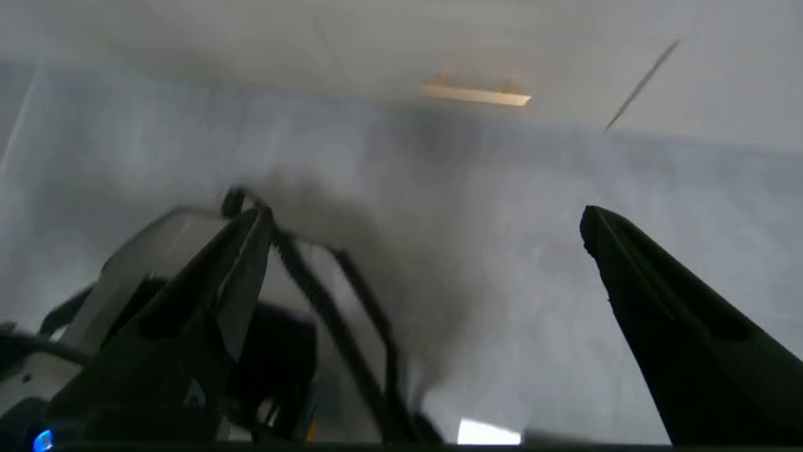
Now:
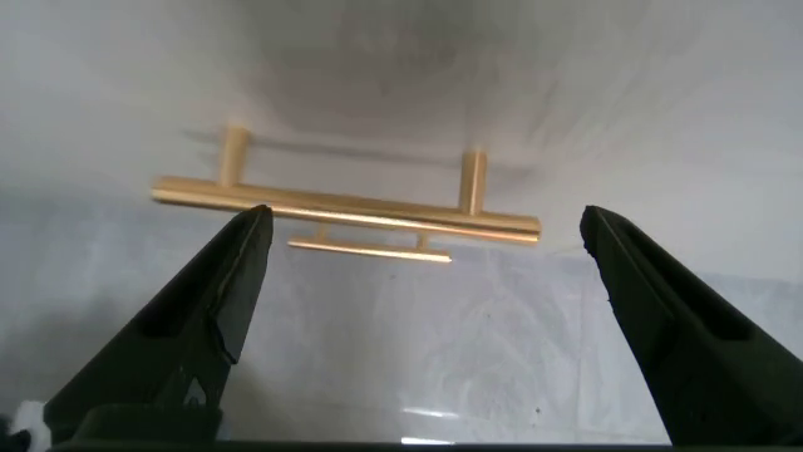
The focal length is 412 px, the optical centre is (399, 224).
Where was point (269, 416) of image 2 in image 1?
[384, 258]
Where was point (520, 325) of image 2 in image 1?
[585, 208]
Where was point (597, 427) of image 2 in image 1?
hidden
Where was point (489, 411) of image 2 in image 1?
[555, 270]
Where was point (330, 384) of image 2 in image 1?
[430, 240]
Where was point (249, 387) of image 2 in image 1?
[371, 237]
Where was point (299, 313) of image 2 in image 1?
[411, 188]
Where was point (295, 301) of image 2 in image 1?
[408, 180]
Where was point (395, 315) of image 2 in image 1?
[483, 194]
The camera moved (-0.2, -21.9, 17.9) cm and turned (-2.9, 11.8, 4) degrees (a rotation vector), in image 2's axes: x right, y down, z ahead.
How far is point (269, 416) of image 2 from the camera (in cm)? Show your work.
Same point in image 1: (384, 258)
Lens distortion: small
With the camera's turn undone = (384, 258) rotated by (2.9, -11.8, -4) degrees = (299, 242)
Parallax in y = 242 - 416 = -174 px
Pixels from centre = 242 - 224 = 18 px
Depth = (focal length * move down - pixels from centre * move ahead) / parallax = (412 * (-21.9) - 18 * 17.9) / (-174) = (-9022.8 - 322.2) / (-174) = -9345 / (-174) = 53.7 cm
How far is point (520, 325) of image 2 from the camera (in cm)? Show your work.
Same point in image 1: (585, 208)
Lens distortion: small
With the camera's turn undone = (585, 208) rotated by (2.9, -11.8, -4) degrees = (489, 179)
Parallax in y = 179 - 325 = -146 px
Pixels from centre = 179 - 224 = -45 px
Depth = (focal length * move down - pixels from centre * move ahead) / parallax = (412 * (-21.9) - (-45) * 17.9) / (-146) = (-9022.8 - (-805.5)) / (-146) = -8217.3 / (-146) = 56.3 cm
